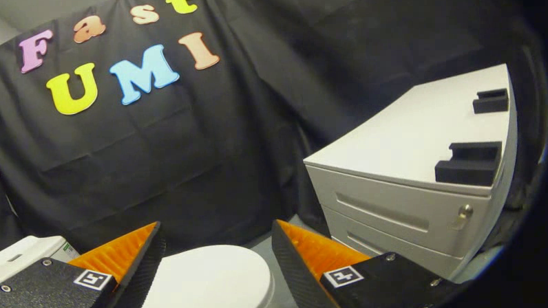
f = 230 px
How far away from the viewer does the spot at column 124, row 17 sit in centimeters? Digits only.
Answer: 101.2
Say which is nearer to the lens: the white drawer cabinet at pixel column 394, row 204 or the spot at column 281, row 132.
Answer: white drawer cabinet at pixel column 394, row 204
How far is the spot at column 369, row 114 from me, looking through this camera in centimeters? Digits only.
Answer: 89.9
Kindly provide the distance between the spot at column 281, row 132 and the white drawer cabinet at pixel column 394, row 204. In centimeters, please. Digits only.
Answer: 105.9
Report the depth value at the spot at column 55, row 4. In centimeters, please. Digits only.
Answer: 87.2
